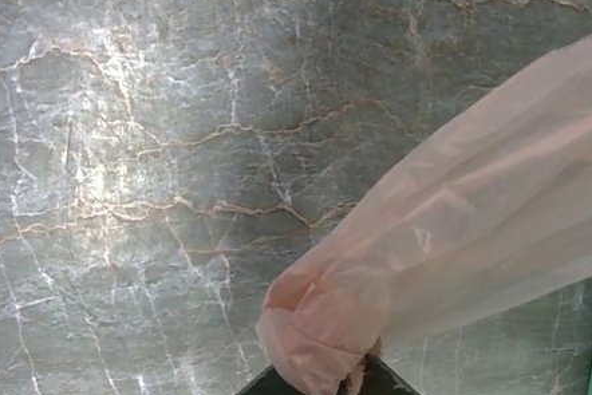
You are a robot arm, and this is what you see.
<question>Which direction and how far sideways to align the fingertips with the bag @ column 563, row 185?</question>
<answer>Approximately 5.9 centimetres right.</answer>
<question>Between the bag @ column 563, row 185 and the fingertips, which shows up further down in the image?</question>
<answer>In the image, the fingertips appear further down.</answer>
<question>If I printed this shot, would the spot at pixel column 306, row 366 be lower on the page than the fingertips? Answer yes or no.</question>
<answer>Yes.</answer>
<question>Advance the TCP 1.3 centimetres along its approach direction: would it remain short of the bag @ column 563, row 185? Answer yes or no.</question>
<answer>Yes.</answer>
